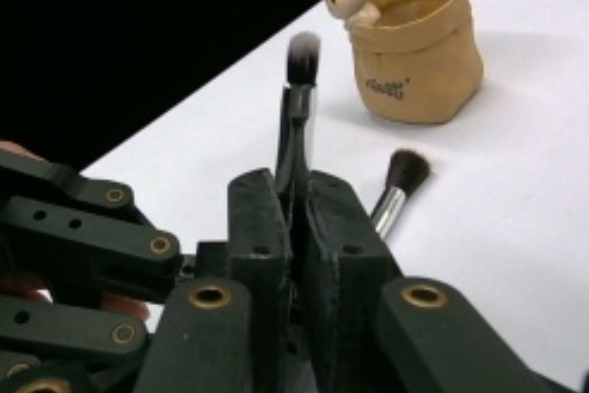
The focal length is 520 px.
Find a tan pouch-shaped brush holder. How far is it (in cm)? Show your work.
Position in the image: (420, 65)
Opposite edges: (355, 65), (475, 41)
Size in the image = √((475 − 355)² + (65 − 41)²) = 122 px
Real size ≈ 7.6 cm
Distance from the camera = focal length × real size ÷ size in the image = 520 × 7.6 ÷ 122 = 32.4 cm
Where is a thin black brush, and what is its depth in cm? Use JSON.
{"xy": [408, 171], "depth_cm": 30.7}
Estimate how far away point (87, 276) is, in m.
0.142
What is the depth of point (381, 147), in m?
0.356
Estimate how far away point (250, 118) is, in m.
0.469
